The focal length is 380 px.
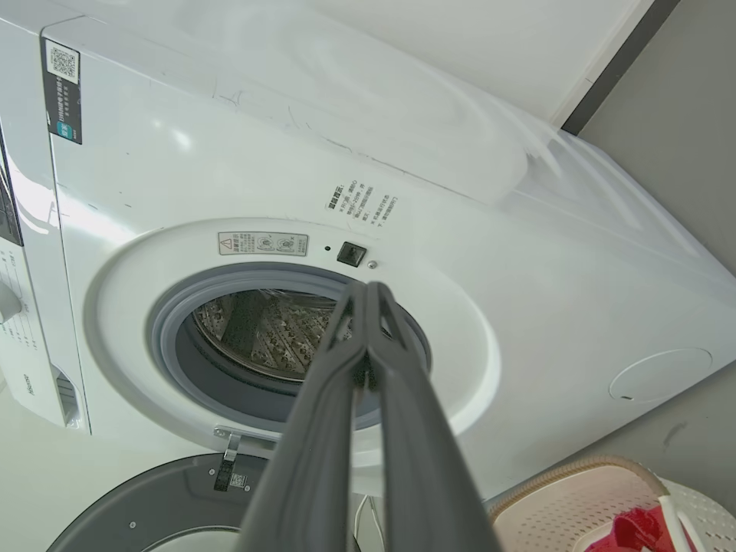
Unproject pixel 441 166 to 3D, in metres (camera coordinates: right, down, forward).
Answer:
(0.060, -0.090, 0.310)

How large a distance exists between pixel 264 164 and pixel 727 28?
0.773 meters

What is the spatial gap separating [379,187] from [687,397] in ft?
1.645

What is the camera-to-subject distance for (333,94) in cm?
33.3

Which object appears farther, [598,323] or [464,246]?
[598,323]

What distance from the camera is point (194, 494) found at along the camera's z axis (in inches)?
20.81

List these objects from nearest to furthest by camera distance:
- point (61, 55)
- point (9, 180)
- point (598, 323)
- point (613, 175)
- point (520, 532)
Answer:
point (61, 55), point (9, 180), point (598, 323), point (520, 532), point (613, 175)

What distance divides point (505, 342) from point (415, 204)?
196 mm

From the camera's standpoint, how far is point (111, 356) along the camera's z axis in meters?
0.460

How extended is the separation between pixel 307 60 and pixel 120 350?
0.399m

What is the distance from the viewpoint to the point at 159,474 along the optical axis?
1.717 ft

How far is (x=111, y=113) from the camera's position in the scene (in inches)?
9.72

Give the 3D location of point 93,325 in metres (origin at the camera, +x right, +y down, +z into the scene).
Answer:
(-0.307, 0.055, 0.412)

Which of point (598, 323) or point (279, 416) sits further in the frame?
point (279, 416)

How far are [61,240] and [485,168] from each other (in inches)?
15.37

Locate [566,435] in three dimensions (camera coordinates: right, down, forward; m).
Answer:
(0.283, 0.228, 0.538)

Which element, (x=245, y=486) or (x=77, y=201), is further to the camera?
(x=245, y=486)

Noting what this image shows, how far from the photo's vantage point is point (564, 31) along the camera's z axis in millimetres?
712

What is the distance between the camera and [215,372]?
0.555 metres

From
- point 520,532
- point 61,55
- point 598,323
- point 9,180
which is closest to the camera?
point 61,55

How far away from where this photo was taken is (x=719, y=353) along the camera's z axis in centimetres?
41.4

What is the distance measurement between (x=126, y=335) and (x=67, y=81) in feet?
0.960

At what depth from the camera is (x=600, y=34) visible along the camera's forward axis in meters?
0.712
